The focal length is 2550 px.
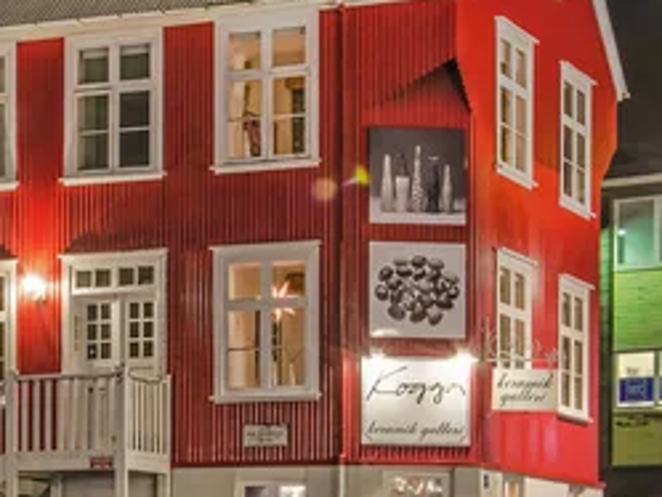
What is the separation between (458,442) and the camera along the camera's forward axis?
3206cm

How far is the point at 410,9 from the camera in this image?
31.9m

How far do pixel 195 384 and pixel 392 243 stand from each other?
10.3 ft

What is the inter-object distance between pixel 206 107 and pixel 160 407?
12.9 feet

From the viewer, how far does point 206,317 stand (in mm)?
32791

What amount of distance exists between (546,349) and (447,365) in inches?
132

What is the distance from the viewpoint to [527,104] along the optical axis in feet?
114

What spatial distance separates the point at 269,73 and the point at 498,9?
3.23 m

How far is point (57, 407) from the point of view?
31970 mm

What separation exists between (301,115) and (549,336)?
5246mm

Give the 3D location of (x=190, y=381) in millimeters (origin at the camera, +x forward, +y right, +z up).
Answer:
(32758, -1811, -1711)

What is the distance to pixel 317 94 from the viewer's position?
3234 centimetres

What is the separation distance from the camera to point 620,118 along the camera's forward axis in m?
52.8

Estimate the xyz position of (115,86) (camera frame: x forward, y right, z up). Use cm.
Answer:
(3358, -284, 215)

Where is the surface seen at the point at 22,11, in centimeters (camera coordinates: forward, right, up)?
(3405, -414, 318)

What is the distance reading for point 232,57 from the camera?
3299 cm

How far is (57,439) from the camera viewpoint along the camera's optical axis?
31.9 m

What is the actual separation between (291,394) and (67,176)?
437 centimetres
